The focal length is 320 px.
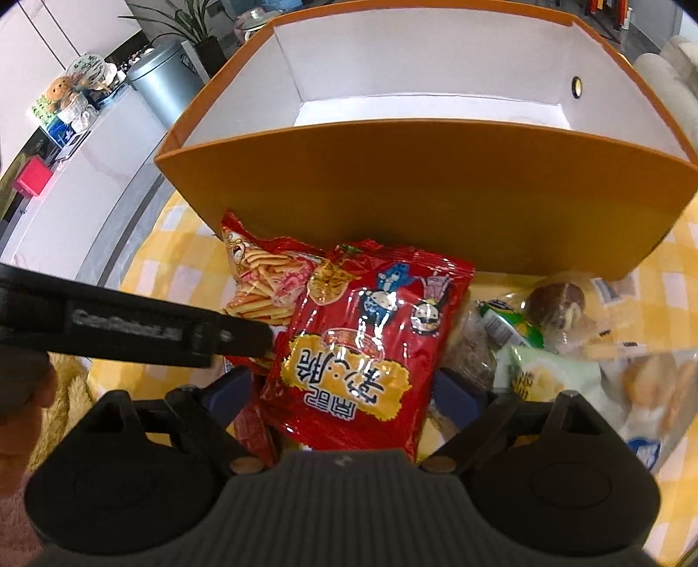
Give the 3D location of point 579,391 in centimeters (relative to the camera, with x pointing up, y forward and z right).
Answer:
(-3.7, 9.9, 9.1)

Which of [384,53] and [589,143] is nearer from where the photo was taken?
[589,143]

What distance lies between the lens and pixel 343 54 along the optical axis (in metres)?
0.261

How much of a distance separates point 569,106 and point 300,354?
334 millimetres

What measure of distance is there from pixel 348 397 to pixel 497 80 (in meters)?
0.320

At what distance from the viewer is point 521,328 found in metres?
0.161

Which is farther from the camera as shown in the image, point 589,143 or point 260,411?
point 260,411

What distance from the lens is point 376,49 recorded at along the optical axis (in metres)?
0.250

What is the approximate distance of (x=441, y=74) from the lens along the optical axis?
26.4 cm

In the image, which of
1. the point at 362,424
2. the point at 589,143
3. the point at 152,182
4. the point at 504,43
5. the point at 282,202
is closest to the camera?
the point at 589,143

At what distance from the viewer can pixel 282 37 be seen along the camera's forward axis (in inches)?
9.69

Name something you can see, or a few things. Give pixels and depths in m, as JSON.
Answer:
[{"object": "red snack bag", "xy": [371, 344], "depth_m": 0.156}, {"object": "green-labelled packet", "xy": [510, 327], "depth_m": 0.163}]

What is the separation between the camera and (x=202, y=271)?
9.94 inches

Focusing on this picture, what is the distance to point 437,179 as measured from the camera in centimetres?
13.6

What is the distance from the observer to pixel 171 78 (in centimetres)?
91.1

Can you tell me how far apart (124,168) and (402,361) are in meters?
1.465

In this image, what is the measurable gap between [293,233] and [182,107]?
4.154ft

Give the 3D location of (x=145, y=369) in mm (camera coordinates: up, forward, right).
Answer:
(-62, 228, -164)
